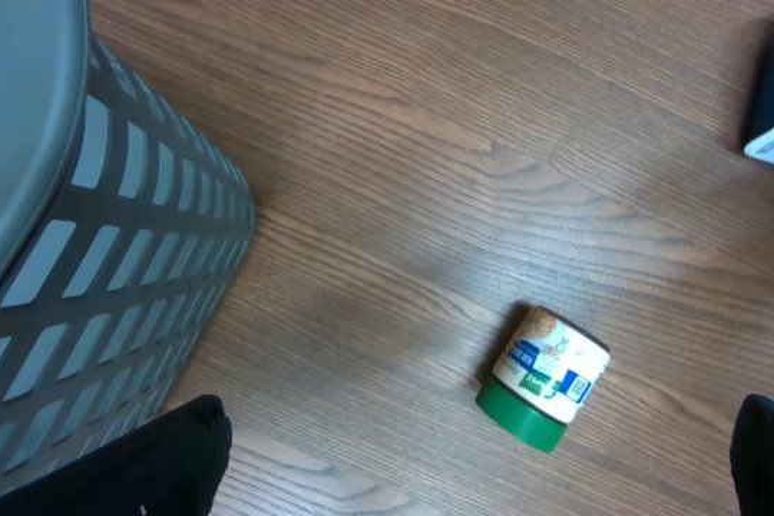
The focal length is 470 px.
To point the jaws dead-on at the grey basket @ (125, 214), how much should they move horizontally and vertically in the gripper frame in mm? No need to be exact. Answer in a sentence.
Answer: Translate 109 millimetres left and 18 millimetres up.
In the direction the gripper is pointing, how far off is the grey basket in mm? No need to be exact. Tell me briefly.
Answer: 73 millimetres forward.
